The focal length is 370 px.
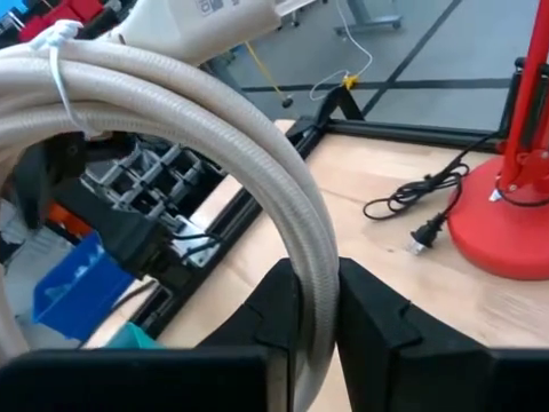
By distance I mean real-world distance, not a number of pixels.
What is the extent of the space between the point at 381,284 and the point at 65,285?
2594 mm

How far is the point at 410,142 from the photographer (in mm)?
545

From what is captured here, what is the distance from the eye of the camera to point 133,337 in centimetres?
53.6

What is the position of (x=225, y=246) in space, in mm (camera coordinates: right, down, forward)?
(-82, 69, 626)

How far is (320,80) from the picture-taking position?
2909 mm

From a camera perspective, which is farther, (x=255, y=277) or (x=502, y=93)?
(x=502, y=93)

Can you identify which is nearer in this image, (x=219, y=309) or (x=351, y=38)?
(x=219, y=309)

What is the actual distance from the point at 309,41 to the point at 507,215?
142.66 inches

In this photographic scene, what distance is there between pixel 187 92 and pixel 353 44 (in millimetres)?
3264

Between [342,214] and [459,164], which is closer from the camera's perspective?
[459,164]

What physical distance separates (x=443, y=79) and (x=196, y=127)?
90.95 inches

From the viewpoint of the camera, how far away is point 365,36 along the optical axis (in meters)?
2.974

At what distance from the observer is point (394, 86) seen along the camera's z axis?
230.1 centimetres

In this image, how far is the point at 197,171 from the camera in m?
2.321

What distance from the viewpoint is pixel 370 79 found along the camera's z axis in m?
2.508

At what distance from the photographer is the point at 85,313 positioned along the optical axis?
205.0cm

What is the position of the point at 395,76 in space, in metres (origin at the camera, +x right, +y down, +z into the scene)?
(0.764, -0.821, 2.344)

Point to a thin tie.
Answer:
(58,40)
